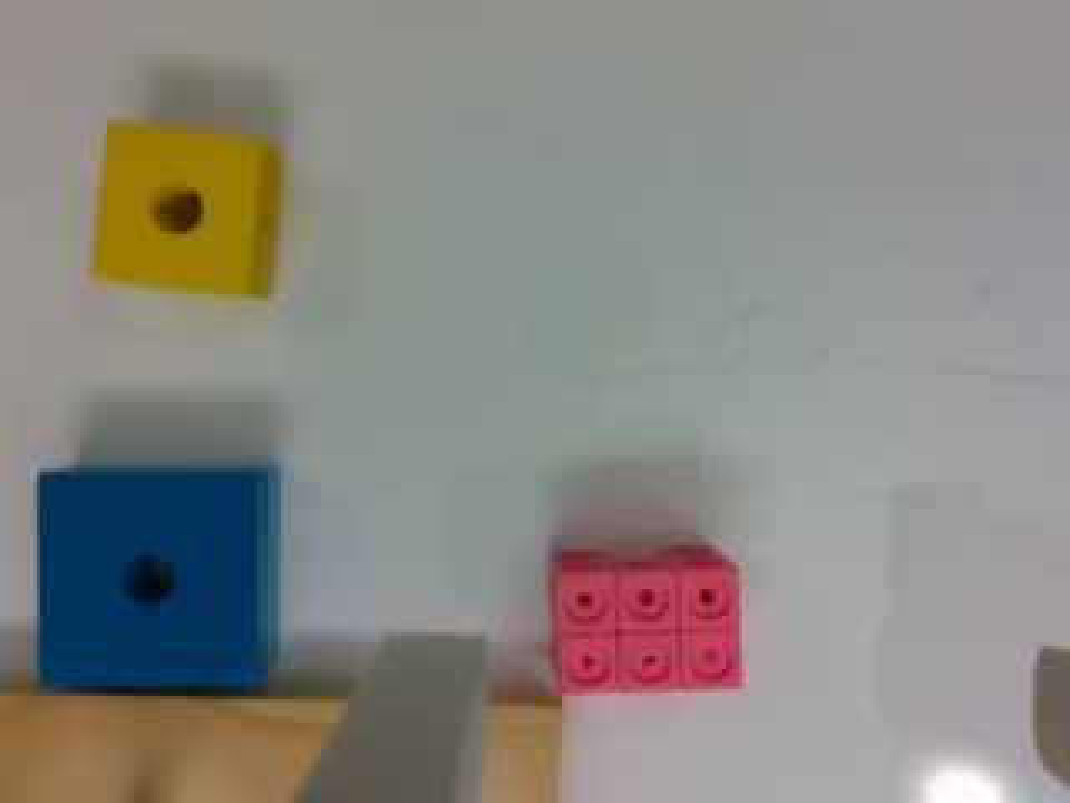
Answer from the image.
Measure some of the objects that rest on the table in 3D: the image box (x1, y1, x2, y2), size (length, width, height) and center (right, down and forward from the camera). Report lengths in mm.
pink block: [552, 552, 619, 636]; [21, 20, 38]; [16, 63, 345] mm
pink block: [662, 545, 739, 632]; [20, 19, 39]; [55, 61, 345] mm
blue cube: [40, 468, 278, 689]; [72, 70, 30]; [-122, 56, 345] mm
yellow cube: [94, 120, 284, 298]; [52, 51, 29]; [-112, -61, 342] mm

